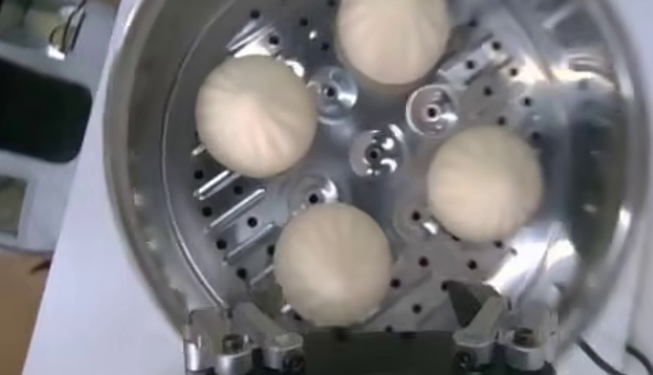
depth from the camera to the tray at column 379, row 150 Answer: 30.1 cm
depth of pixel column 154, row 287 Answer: 23.1 cm
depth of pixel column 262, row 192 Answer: 30.2 cm
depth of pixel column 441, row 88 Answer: 29.9 cm
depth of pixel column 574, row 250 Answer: 26.1 cm
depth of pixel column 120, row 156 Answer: 23.6 cm
